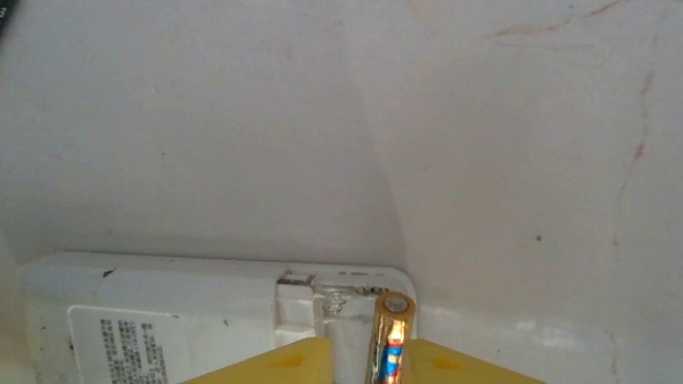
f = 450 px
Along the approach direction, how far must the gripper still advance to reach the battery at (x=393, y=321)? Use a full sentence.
Ignoring sideways offset, the battery at (x=393, y=321) is ahead of the fingertips along the tool axis by 1.6 cm.

